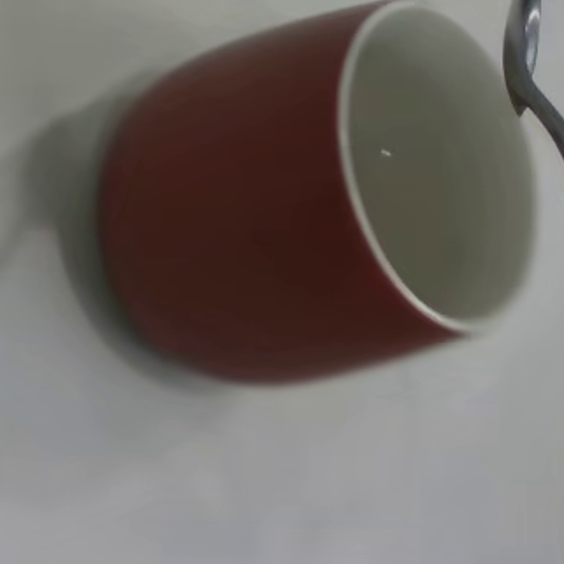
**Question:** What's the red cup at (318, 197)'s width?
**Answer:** 11.2 cm

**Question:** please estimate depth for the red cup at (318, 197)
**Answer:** 22.6 cm

